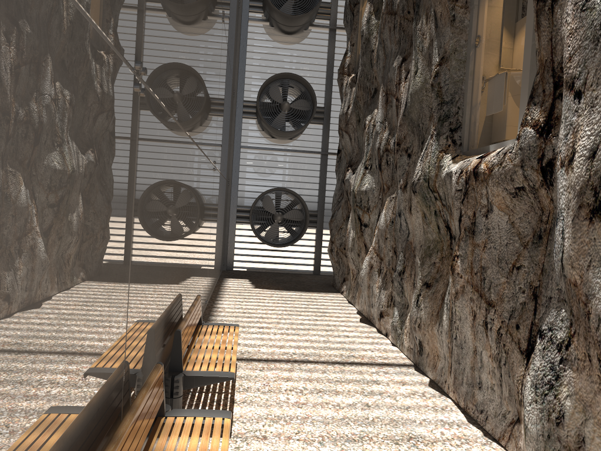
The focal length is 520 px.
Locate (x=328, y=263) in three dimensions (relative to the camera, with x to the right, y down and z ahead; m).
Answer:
(0.85, 1.13, 15.55)

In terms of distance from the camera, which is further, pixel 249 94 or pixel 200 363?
pixel 249 94

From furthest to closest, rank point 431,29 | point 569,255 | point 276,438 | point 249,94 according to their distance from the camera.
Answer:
1. point 249,94
2. point 431,29
3. point 276,438
4. point 569,255

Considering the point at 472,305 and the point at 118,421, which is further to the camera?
the point at 472,305

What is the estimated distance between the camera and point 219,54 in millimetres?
8571

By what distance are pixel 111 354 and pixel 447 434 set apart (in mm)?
3160

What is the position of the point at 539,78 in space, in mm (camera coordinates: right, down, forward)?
(1926, -1184, 4191)

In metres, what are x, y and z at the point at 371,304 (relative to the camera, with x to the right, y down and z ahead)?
(1.22, 1.35, 8.89)

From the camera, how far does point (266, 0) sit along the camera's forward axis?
13770 mm

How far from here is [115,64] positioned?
7.74 feet

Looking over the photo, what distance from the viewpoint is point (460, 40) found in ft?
19.3

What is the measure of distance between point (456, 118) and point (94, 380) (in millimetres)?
4827

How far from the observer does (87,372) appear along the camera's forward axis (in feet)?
7.28

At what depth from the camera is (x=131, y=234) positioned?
9.57ft

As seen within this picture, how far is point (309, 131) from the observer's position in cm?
1536

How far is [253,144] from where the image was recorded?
15215 mm

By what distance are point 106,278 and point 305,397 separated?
3.27m

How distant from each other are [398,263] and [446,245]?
1587mm

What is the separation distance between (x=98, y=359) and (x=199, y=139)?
13.8ft

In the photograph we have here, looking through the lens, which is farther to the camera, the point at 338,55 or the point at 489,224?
the point at 338,55

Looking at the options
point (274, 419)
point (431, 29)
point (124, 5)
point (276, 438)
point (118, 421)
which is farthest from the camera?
point (431, 29)

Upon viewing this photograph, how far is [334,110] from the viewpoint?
15410mm

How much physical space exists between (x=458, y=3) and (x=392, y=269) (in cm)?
397
